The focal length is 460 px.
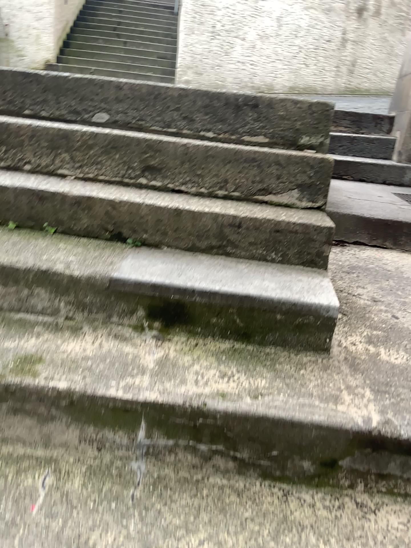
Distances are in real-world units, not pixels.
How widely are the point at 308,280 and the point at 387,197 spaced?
170cm

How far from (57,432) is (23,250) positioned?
54 centimetres

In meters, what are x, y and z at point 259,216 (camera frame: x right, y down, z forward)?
(0.17, -0.16, 1.41)

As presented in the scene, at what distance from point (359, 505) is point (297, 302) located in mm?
479

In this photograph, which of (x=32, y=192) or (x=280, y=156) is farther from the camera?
(x=280, y=156)

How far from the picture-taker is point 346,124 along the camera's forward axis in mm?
3859

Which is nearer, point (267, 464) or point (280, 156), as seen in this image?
point (267, 464)

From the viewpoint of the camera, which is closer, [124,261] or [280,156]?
[124,261]

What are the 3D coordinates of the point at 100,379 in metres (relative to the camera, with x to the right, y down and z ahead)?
(-0.24, 0.25, 1.03)

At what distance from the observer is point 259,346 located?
4.00ft

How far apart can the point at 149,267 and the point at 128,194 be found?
33cm

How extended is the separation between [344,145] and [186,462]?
330 cm

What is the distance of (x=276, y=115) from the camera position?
1.77m

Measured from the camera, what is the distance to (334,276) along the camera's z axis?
1.87 m

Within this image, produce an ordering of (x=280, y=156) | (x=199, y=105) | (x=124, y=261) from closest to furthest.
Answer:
(x=124, y=261) < (x=280, y=156) < (x=199, y=105)

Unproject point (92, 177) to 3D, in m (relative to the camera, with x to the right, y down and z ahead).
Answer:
(-0.42, -0.33, 1.68)

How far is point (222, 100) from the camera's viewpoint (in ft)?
5.92

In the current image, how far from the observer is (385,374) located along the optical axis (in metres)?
1.17

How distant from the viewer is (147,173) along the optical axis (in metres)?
1.66

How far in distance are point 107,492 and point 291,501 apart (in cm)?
39

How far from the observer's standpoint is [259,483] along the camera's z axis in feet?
3.30

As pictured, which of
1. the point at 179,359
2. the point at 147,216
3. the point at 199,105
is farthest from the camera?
the point at 199,105

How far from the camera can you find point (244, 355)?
118 cm
